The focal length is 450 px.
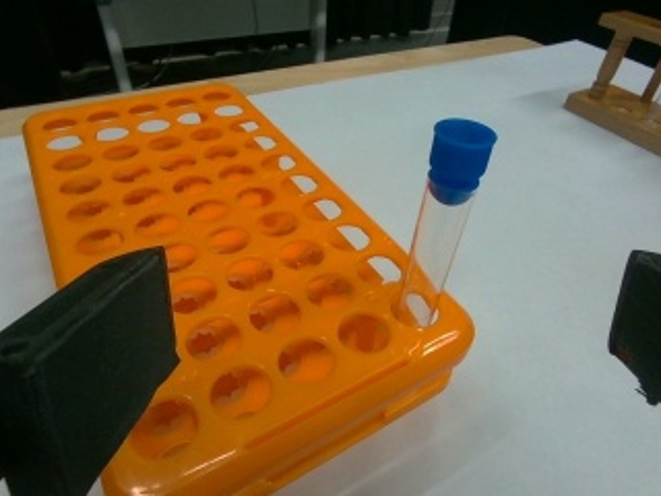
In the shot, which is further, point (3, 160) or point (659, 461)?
point (3, 160)

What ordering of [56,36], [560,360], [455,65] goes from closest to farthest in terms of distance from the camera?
[560,360] → [455,65] → [56,36]

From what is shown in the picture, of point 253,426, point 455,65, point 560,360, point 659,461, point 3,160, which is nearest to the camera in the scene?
point 253,426

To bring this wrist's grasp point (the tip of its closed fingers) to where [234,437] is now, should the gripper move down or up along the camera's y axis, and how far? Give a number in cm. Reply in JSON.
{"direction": "down", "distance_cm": 4.6}

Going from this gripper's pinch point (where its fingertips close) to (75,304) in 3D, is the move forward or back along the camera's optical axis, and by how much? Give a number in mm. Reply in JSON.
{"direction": "back", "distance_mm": 45}

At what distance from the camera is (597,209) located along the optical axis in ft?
0.989

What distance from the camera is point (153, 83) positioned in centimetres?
183.9

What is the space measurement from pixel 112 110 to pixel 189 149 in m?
0.068

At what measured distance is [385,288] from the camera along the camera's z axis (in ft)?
0.562

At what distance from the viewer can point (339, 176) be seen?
313 mm

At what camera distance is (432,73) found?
472 millimetres

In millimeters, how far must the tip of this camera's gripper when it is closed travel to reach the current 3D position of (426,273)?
35

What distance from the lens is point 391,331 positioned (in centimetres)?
15.4

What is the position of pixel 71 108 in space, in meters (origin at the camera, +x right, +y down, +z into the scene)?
(-0.151, -0.082, 0.266)

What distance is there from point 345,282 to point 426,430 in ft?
0.227

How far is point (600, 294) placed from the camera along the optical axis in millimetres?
241

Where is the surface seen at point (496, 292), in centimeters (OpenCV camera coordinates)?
(9.0, 2.4, 23.8)

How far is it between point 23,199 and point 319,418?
24.6cm

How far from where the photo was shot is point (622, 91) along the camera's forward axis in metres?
0.424

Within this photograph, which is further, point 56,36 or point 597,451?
point 56,36

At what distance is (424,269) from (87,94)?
1.965 meters

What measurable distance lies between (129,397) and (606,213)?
0.318m

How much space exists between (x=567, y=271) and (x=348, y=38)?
236.8cm

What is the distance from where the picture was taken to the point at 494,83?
46.3cm

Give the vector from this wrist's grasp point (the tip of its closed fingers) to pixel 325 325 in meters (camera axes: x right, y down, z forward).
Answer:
(-0.017, 0.020, 0.043)

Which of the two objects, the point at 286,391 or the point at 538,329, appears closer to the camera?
the point at 286,391

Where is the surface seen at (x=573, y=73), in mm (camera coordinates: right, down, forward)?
(280, -202, 503)
